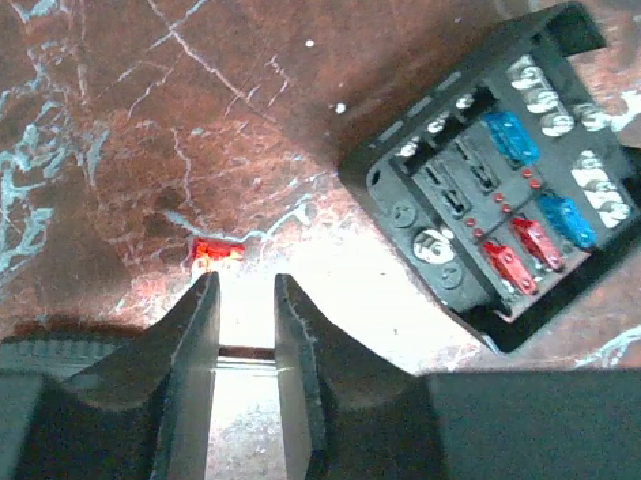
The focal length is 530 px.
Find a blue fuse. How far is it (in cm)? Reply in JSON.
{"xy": [562, 214], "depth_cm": 17.5}
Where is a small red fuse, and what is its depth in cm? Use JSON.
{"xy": [508, 265], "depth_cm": 17.3}
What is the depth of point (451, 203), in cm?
17.7
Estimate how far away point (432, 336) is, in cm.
21.1
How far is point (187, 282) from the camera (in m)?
0.194
